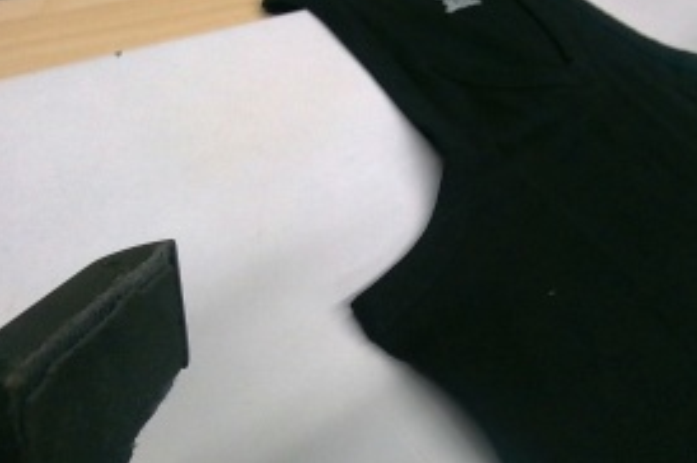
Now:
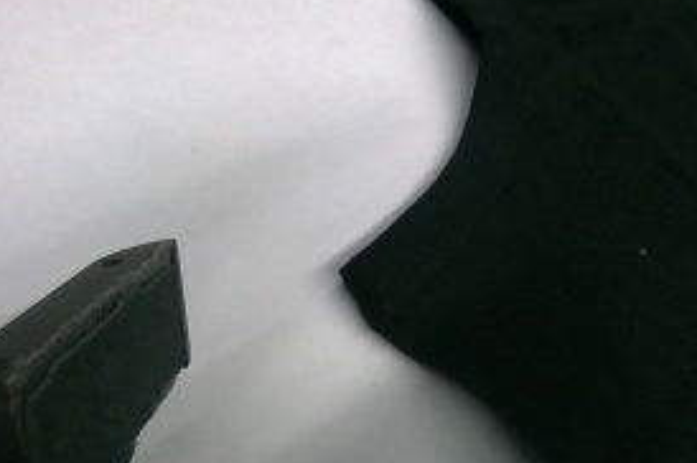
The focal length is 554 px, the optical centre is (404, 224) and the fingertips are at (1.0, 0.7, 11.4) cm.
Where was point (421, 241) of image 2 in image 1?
[401, 285]
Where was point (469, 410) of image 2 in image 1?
[448, 408]
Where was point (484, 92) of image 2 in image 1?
[446, 190]
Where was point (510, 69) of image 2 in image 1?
[464, 174]
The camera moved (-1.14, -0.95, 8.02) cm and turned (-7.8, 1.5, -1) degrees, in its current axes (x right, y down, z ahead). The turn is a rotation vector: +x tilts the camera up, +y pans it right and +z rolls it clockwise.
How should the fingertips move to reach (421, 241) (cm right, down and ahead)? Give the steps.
In image 1: (401, 285)
Lens distortion: small
With the camera's turn undone = (401, 285) rotated by (7.8, -1.5, 1) degrees = (386, 209)
Shift in x = 386 - 421 = -35 px
Pixels from centre = 386 - 404 = -18 px
Depth = (focal length * move right - pixels from centre * move ahead) / shift = (554 * (-1.14) - (-18) * 8.02) / (-35) = (-631.56 - (-144.36)) / (-35) = -487.2 / (-35) = 13.9 cm
Right of the camera = (x - centre x) * depth / focal length = (421 - 404) * 13.9 / 554 = 0.4 cm
Down from the camera = (y - centre y) * depth / focal length = (241 - 224) * 13.9 / 554 = 0.4 cm
Offset = (right, down, depth) - fingertips = (0.4, 0.4, 13.9) - (1.0, 0.7, 11.4) = (-0.6, -0.3, 2.5) cm
Would closing now pinch that exact spot? no
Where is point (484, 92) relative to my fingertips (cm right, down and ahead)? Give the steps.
In image 1: (446, 190)
Lens distortion: small
With the camera's turn undone = (446, 190) rotated by (7.8, -1.5, 1) degrees = (433, 114)
Shift in x = 433 - 484 = -51 px
Pixels from centre = 433 - 404 = 29 px
Depth = (focal length * move right - pixels from centre * move ahead) / shift = (554 * (-1.14) - 29 * 8.02) / (-51) = (-631.56 - 232.58) / (-51) = -864.14 / (-51) = 16.9 cm
Right of the camera = (x - centre x) * depth / focal length = (484 - 404) * 16.9 / 554 = 2.4 cm
Down from the camera = (y - centre y) * depth / focal length = (92 - 224) * 16.9 / 554 = -4.0 cm
Offset = (right, down, depth) - fingertips = (2.4, -4.0, 16.9) - (1.0, 0.7, 11.4) = (1.4, -4.7, 5.5) cm
Would closing now pinch that exact spot? no
